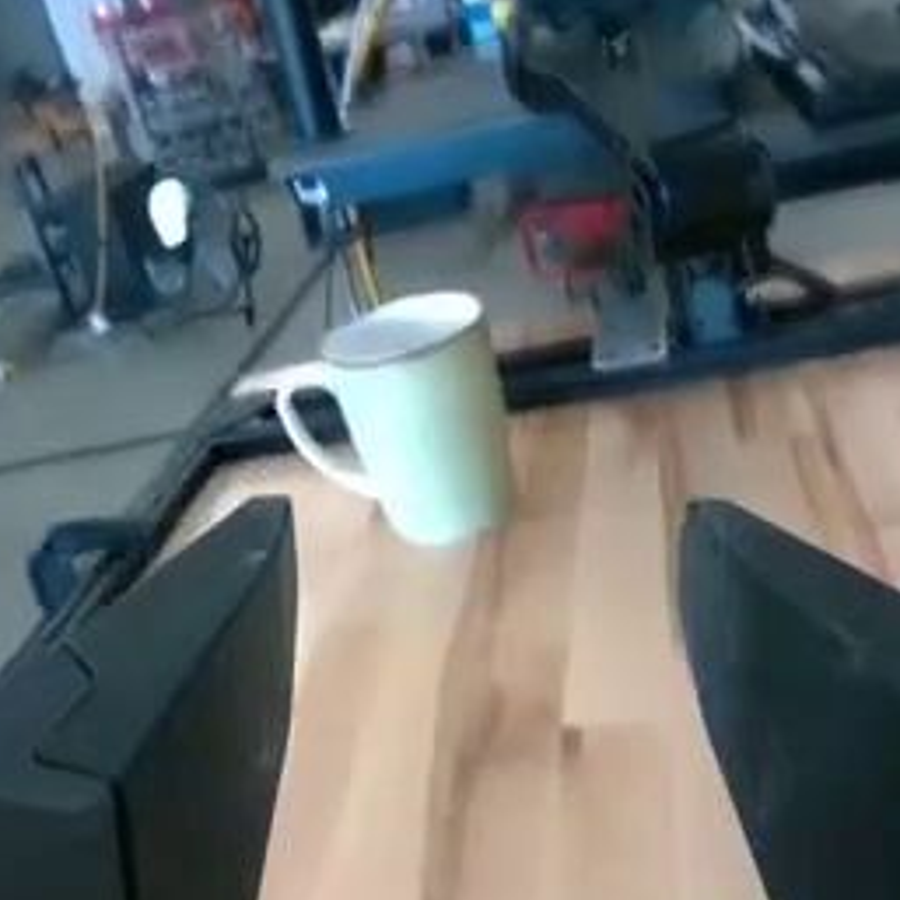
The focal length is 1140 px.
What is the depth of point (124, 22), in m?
4.090
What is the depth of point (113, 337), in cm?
417.1
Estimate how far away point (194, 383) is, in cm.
355.6
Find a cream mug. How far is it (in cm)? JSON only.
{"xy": [404, 362], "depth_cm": 58.8}
